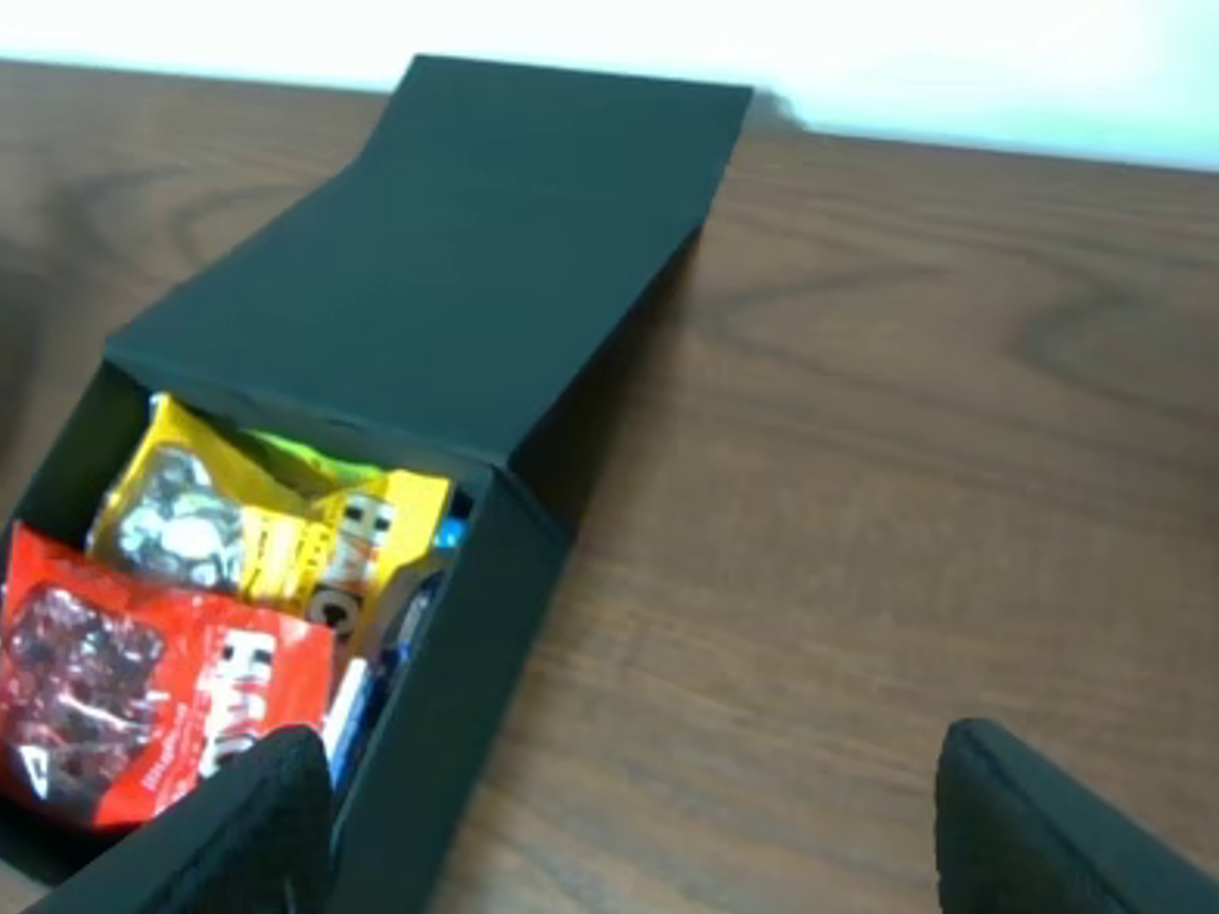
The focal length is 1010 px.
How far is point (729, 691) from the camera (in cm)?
37.5
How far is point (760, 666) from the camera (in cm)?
37.6
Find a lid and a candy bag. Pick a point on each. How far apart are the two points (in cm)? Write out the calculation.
Lid: pixel (418, 306), depth ≈ 42.5 cm
Candy bag: pixel (147, 673), depth ≈ 35.8 cm
Difference across the image ≈ 16.2 cm
Depth difference = 42.5 - 35.8 = 6.7 cm
Straight-line distance = √(difference across the image² + depth difference²) = √(16.2² + 6.7²) = 17.5 cm
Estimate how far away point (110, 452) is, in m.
0.431
